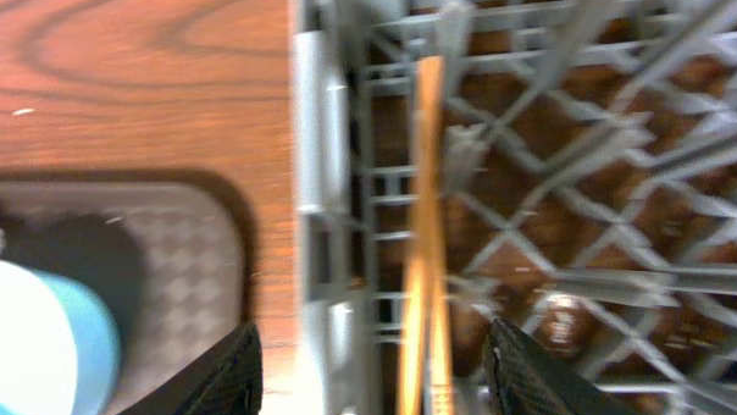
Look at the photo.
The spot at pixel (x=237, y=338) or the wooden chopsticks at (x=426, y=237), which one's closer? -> spot at pixel (x=237, y=338)
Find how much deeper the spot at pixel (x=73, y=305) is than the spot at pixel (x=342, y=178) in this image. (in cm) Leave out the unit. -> 3.6
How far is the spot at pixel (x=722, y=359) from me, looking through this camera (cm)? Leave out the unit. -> 18.2
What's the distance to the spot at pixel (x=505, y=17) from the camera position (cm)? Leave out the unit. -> 22.2
